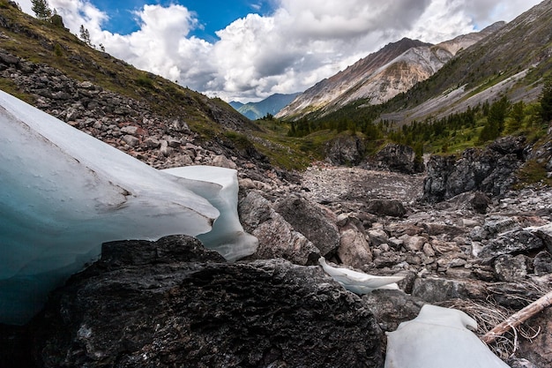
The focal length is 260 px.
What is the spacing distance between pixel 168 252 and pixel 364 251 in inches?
203

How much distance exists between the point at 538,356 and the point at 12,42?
2963 centimetres

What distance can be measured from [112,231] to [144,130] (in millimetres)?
13112

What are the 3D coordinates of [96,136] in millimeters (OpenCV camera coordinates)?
(-8305, -2204, 12125)

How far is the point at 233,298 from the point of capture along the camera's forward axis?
281cm

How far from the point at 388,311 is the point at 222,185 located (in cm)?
332

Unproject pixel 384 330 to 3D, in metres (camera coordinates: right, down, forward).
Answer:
(1.54, 2.08, 3.73)

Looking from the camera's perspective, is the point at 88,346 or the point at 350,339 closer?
the point at 88,346

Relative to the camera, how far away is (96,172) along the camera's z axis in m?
2.64

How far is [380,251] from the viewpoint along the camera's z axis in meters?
7.18

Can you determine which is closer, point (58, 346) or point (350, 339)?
point (58, 346)

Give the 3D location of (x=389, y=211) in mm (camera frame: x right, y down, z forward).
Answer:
(6059, 1462, 14008)

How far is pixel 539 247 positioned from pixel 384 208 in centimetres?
845

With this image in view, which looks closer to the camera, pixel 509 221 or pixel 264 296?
pixel 264 296

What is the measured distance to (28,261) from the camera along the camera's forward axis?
2.43 meters

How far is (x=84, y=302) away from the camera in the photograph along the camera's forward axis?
7.79 feet

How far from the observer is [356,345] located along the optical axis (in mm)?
3098

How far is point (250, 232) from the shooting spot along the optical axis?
16.0ft

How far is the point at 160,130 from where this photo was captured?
51.6 feet

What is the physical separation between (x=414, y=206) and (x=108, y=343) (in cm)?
2067

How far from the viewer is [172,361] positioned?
2.34 metres

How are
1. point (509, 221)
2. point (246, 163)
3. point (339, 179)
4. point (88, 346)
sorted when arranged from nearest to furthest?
point (88, 346)
point (509, 221)
point (246, 163)
point (339, 179)

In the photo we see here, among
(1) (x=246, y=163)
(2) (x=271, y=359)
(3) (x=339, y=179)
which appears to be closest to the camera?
(2) (x=271, y=359)
